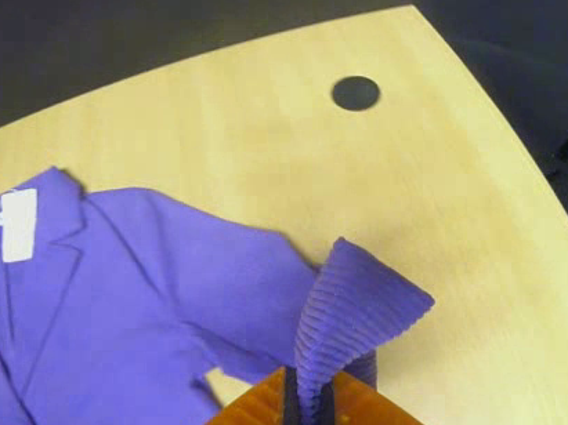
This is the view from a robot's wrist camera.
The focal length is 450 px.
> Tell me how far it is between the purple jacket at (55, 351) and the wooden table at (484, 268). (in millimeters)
Somewhere around 388 mm.
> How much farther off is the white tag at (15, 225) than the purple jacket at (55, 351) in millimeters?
Roughly 86 mm.
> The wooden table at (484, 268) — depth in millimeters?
About 352 mm.
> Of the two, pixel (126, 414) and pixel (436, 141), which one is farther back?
Pixel (436, 141).
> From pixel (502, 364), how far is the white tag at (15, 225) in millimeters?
My estimate is 506 mm.
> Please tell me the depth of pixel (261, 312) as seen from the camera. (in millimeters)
The camera is 361 mm from pixel (261, 312).
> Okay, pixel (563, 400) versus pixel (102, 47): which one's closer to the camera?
That would be pixel (563, 400).
